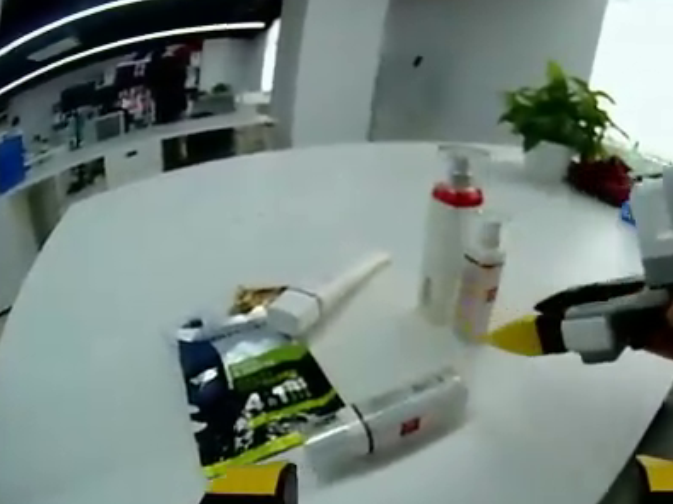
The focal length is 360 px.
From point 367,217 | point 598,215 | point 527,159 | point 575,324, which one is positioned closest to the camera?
point 575,324

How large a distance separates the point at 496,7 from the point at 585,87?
205.4 cm

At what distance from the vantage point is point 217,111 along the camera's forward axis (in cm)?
319.8

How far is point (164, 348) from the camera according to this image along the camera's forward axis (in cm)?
31.5

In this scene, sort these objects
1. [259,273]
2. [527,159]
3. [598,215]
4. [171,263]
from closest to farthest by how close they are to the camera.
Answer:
[259,273] → [171,263] → [598,215] → [527,159]

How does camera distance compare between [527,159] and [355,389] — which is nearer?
[355,389]

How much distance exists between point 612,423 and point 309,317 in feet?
0.907

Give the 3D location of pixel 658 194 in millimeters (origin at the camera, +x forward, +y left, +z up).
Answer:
(138, -169, 41)

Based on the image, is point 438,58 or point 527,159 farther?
point 438,58

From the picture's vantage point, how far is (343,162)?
98.0 cm

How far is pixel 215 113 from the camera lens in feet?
10.473

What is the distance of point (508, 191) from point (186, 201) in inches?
28.67

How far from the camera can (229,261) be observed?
1.526 ft

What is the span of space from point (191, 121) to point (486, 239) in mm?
3079

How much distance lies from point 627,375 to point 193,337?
1.375ft

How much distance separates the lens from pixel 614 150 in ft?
2.860

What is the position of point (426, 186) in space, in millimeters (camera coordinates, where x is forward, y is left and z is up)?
(776, -193, 148)

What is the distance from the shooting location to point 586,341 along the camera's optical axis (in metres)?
0.174

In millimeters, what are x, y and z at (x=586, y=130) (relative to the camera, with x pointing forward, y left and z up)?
(811, -670, 386)

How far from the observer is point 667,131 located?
1.403 metres

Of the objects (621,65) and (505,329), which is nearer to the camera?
(505,329)

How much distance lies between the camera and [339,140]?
2.976 m

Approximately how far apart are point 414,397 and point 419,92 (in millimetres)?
3306
